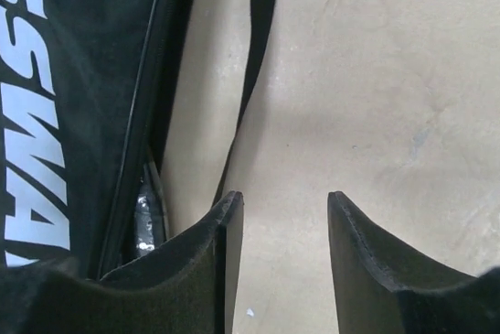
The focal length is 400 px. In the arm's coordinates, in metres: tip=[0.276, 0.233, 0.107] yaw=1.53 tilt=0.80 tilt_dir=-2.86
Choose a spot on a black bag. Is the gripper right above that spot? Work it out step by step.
Black bag: at (55, 9)
Where the gripper would land: (337, 161)
Error right in the image ≈ -0.143 m
Error up in the image ≈ 0.085 m
Image right, in the arm's axes = (cos(yaw), sin(yaw)) = (cos(1.53), sin(1.53)) = (0.041, 0.999)
Image up, in the arm's axes = (-sin(yaw), cos(yaw)) = (-0.999, 0.041)
Move = error right × image right + error up × image up = -0.143 × (0.041, 0.999) + 0.085 × (-0.999, 0.041) = (-0.091, -0.139) m
New position = tip + move = (0.276, 0.233) + (-0.091, -0.139) = (0.185, 0.094) m
Length of the move = √((-0.091)² + (-0.139)²) = 0.166 m
Lined up (within 0.02 m)? 0.166 ≥ 0.02, so no
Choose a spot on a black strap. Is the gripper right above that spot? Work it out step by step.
Black strap: at (259, 37)
Where the gripper would land: (337, 161)
Error right in the image ≈ -0.049 m
Error up in the image ≈ 0.074 m
Image right, in the arm's axes = (cos(yaw), sin(yaw)) = (cos(1.53), sin(1.53)) = (0.041, 0.999)
Image up, in the arm's axes = (-sin(yaw), cos(yaw)) = (-0.999, 0.041)
Move = error right × image right + error up × image up = -0.049 × (0.041, 0.999) + 0.074 × (-0.999, 0.041) = (-0.076, -0.046) m
New position = tip + move = (0.276, 0.233) + (-0.076, -0.046) = (0.200, 0.187) m
Length of the move = √((-0.076)² + (-0.046)²) = 0.089 m
Lined up (within 0.02 m)? 0.089 ≥ 0.02, so no
